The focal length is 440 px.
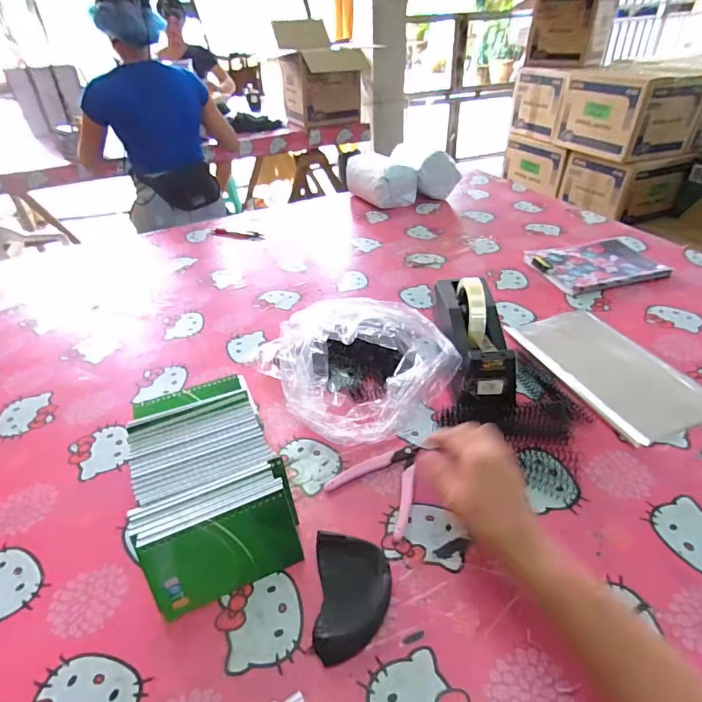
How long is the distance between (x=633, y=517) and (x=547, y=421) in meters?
0.137

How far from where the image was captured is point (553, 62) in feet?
6.660

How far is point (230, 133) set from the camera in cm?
173.2

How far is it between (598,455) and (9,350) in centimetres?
89.1

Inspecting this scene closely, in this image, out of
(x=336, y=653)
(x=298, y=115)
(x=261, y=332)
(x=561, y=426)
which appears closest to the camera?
(x=336, y=653)

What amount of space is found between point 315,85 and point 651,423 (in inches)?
73.52

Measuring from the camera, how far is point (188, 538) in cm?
38.3

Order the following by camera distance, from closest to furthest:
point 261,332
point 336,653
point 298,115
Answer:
point 336,653
point 261,332
point 298,115

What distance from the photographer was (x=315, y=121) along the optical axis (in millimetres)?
1946

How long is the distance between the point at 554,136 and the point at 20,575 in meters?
2.410

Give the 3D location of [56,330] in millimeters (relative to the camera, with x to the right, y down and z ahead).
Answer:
(-515, -35, 764)

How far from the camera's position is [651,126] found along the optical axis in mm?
1747

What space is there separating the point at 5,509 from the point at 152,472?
0.675 ft

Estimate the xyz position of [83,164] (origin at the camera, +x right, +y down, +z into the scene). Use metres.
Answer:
(-1.023, -0.713, 1.669)

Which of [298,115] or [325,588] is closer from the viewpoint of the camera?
[325,588]

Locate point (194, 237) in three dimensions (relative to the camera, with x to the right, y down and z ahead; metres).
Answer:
(-0.382, -0.277, 1.064)

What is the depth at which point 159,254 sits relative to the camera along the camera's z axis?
1012 millimetres

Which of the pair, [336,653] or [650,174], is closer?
[336,653]

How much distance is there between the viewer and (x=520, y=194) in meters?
1.196

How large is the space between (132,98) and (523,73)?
1.798m

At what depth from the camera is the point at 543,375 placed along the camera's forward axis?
606 mm

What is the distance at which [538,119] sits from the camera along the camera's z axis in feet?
6.908
